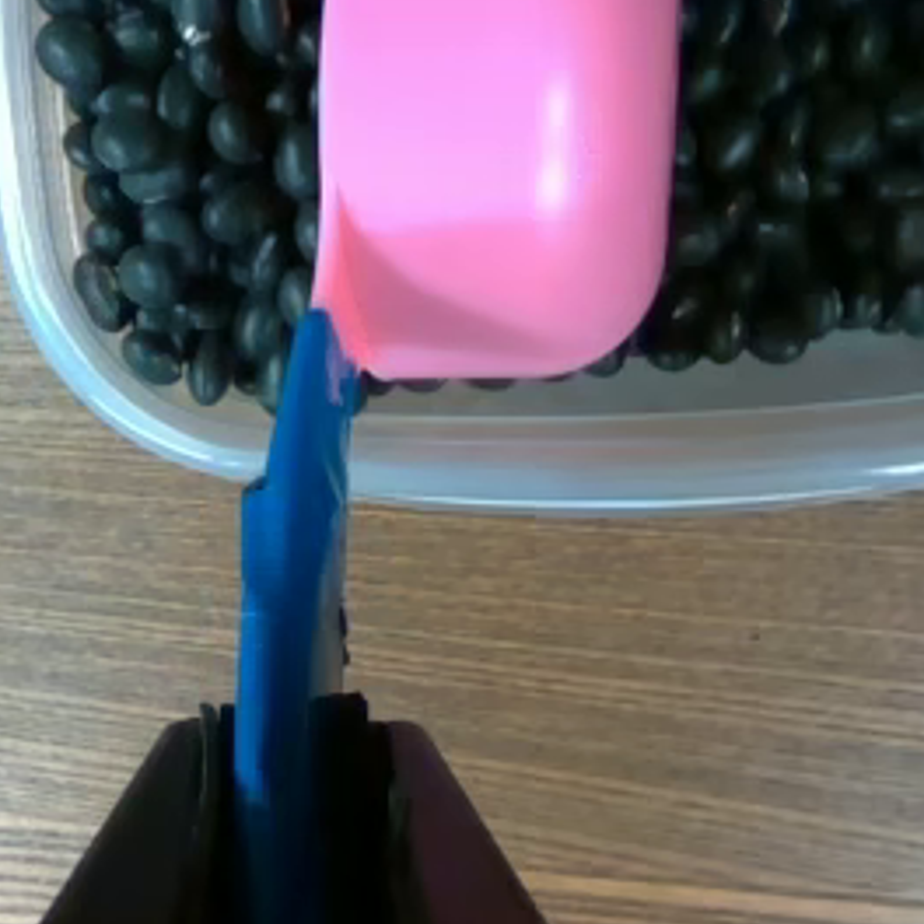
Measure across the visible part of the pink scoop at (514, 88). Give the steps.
Actual size ≈ 3.7 cm
Edge pixels: (319, 78), (672, 97)
Size in pixels = √((672 - 319)² + (97 - 78)²) = 354 px
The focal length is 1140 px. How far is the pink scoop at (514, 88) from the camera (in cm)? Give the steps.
Depth = focal length · actual size / size in pixels = 1140 · 3.7 / 354 = 11.9 cm
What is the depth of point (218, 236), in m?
0.158
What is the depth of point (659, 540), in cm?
21.7
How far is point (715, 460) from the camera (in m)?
0.145
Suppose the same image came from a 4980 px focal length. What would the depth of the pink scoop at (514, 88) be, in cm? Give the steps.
Depth = focal length · actual size / size in pixels = 4980 · 3.7 / 354 = 52.1 cm
